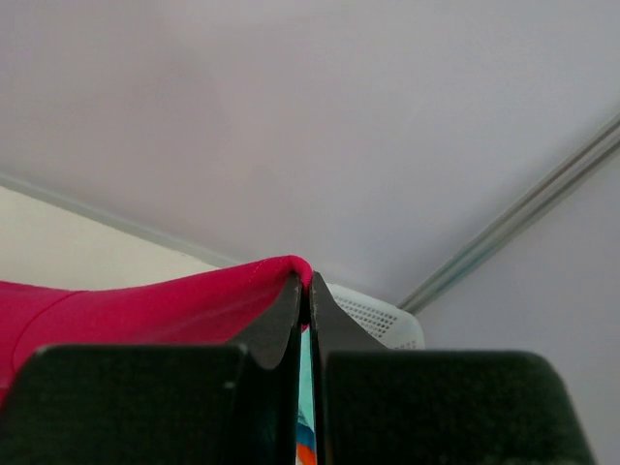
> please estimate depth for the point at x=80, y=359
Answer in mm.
The depth is 33mm.
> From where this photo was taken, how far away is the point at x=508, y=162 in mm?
About 563mm from the camera.
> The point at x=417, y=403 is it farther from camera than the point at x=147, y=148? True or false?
False.
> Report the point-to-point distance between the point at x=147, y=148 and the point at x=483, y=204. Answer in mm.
That's roughly 559mm.
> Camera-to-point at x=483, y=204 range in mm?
623mm from the camera.
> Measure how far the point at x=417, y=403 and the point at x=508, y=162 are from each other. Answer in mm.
It comes to 616mm.
